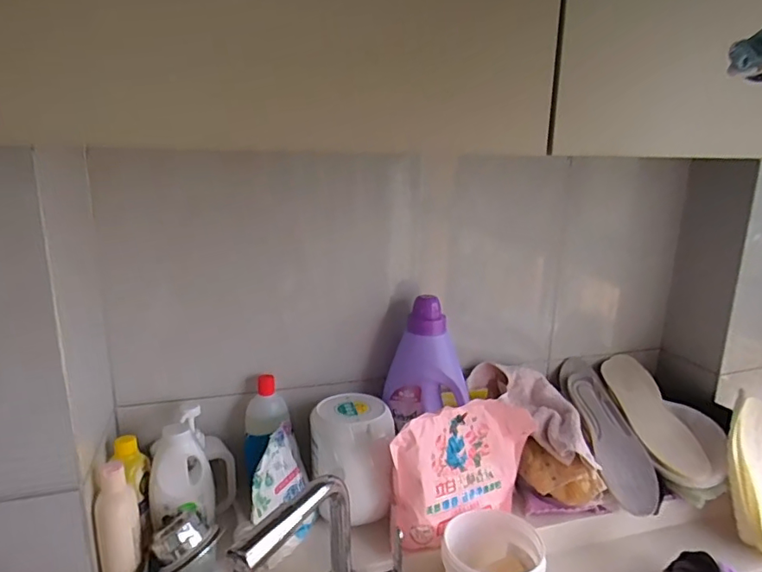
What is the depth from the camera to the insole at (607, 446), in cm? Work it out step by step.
Opposite edges: (574, 357), (649, 515)
Actual size across the view: about 29.4 cm
Size in the image = sqrt((649 - 574)^2 + (515 - 357)^2) = 175 px
Focal length: about 520 px
Depth = focal length * actual size / size in the image = 520 * 29.4 / 175 = 87.4 cm
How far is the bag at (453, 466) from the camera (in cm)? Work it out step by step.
Opposite edges: (440, 410), (439, 545)
Actual size across the view: about 18.9 cm
Size in the image = sqrt((440 - 439)^2 + (545 - 410)^2) = 135 px
Depth = focal length * actual size / size in the image = 520 * 18.9 / 135 = 72.8 cm
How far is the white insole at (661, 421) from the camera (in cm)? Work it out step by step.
Opposite edges: (610, 357), (697, 480)
Actual size across the view: about 26.1 cm
Size in the image = sqrt((697 - 610)^2 + (480 - 357)^2) = 151 px
Depth = focal length * actual size / size in the image = 520 * 26.1 / 151 = 89.9 cm
